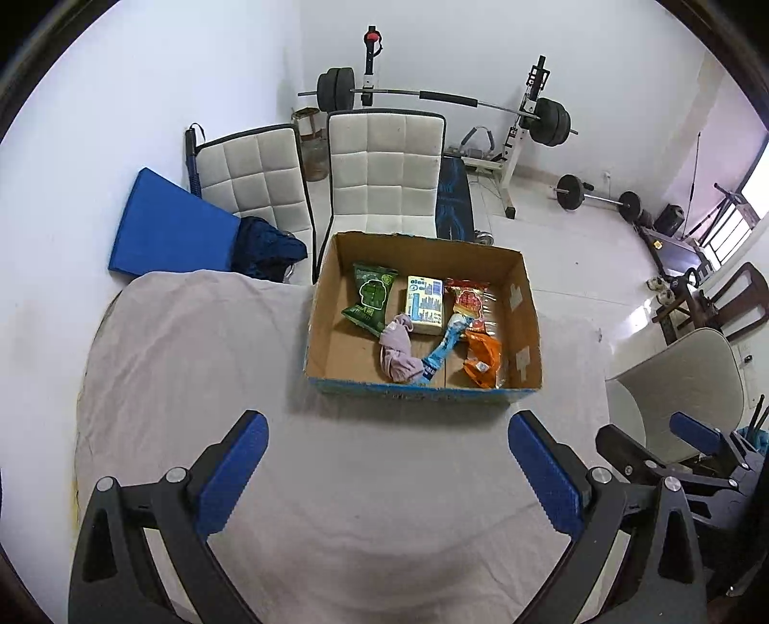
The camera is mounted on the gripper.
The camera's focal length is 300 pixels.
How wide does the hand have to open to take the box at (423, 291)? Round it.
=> 6 centimeters.
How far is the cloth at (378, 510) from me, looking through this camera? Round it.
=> 37 centimeters.
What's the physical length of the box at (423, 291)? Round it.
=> 10 centimeters.
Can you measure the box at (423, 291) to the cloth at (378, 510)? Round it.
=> 36 centimeters.
